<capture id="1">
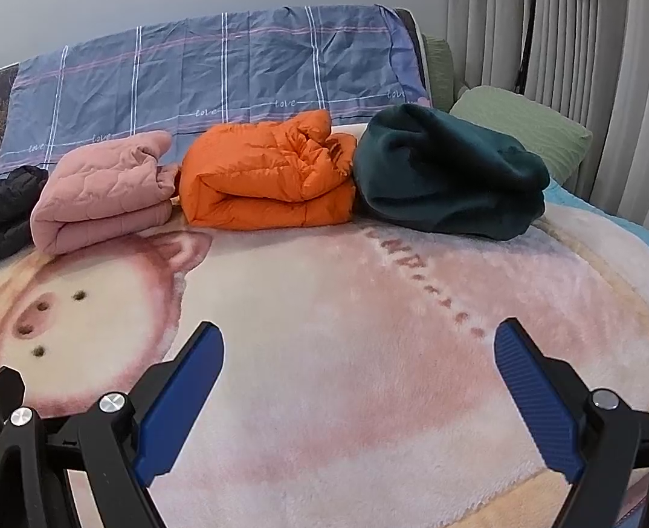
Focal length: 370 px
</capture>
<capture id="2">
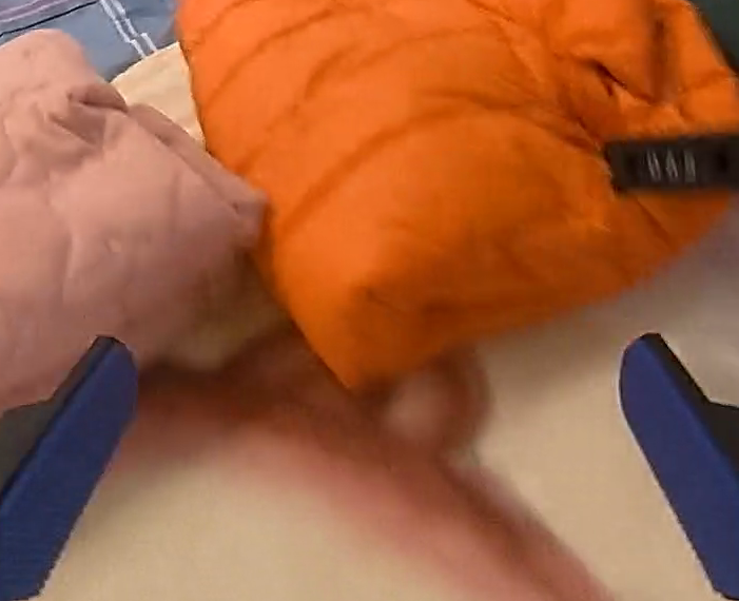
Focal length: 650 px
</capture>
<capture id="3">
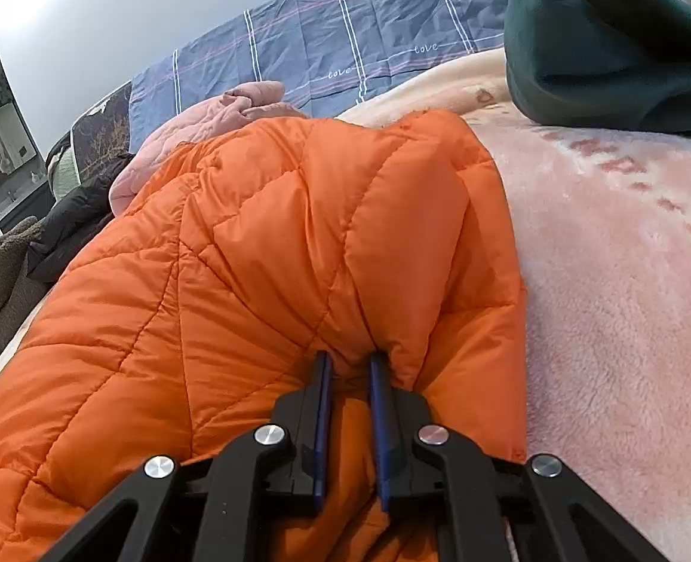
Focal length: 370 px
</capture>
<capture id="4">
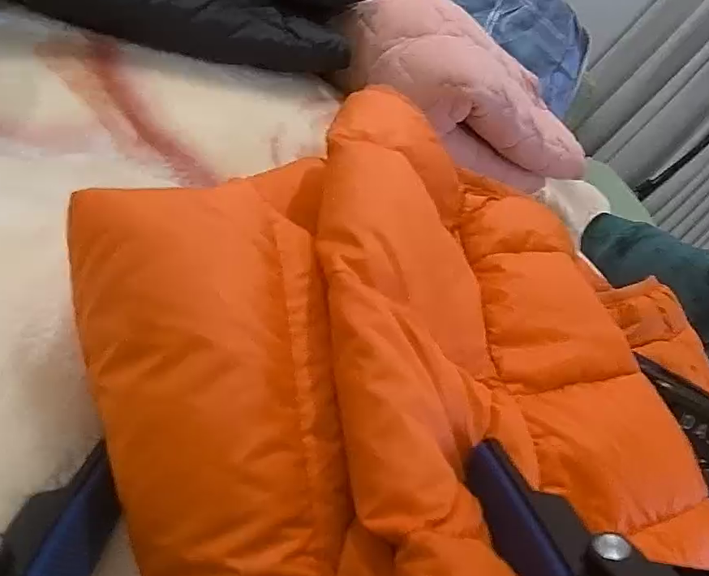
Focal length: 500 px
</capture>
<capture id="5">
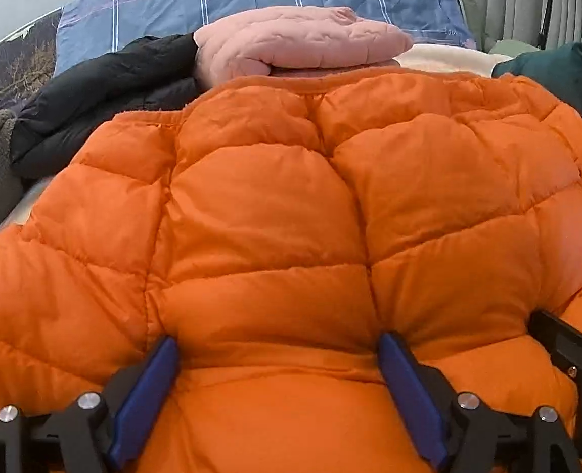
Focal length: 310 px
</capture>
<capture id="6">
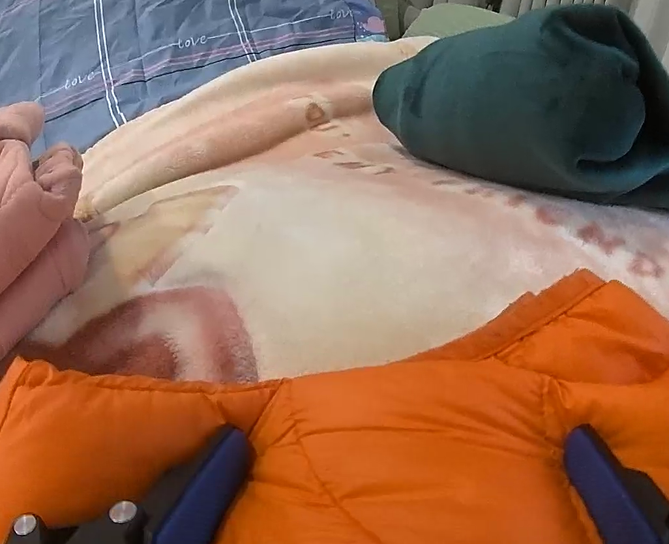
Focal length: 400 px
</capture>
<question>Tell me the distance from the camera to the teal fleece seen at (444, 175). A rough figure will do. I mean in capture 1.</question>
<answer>Roughly 14 in.</answer>
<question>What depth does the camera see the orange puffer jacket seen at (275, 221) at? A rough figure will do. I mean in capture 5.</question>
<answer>Its depth is about 4 in.</answer>
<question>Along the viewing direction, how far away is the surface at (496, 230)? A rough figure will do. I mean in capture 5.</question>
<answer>4 in.</answer>
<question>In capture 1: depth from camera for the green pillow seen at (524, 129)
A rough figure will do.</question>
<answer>Somewhere near 35 in.</answer>
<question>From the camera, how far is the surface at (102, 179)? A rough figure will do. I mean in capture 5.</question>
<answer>Depth: 5 in.</answer>
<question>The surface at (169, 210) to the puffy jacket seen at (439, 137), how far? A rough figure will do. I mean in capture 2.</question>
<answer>4 in or so.</answer>
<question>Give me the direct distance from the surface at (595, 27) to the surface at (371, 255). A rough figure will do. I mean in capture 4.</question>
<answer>Just about 71 in.</answer>
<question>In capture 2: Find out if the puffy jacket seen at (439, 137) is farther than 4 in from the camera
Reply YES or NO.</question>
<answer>YES.</answer>
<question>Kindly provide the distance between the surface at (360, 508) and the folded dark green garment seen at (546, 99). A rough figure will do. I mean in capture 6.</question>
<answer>~9 in</answer>
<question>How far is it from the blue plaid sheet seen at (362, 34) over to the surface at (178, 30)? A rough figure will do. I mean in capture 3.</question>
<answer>Estimated: 28 in.</answer>
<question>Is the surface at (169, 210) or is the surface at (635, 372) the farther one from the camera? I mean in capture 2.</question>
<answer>It would be the surface at (169, 210).</answer>
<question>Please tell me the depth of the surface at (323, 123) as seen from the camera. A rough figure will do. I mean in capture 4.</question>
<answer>Its depth is about 11 in.</answer>
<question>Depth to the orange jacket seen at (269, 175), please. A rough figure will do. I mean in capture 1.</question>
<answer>That's 15 in.</answer>
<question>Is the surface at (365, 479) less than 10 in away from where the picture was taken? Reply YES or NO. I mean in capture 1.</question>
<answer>YES.</answer>
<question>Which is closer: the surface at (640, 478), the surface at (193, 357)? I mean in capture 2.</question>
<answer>It's the surface at (640, 478).</answer>
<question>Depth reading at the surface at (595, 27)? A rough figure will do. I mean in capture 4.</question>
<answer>Its depth is about 56 in.</answer>
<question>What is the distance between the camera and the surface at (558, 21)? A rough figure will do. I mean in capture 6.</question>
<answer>Looks like 7 in.</answer>
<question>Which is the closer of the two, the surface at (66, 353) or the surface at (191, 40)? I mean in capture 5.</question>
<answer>The surface at (66, 353), I think.</answer>
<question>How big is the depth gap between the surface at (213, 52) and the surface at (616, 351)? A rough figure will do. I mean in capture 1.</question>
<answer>33 in behind.</answer>
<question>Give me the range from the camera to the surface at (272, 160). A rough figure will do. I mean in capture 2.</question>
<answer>9 in.</answer>
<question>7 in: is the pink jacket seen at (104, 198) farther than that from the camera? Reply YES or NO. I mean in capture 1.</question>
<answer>YES.</answer>
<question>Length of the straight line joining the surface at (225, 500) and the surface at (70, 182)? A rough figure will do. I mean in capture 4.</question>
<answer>approx 4 in</answer>
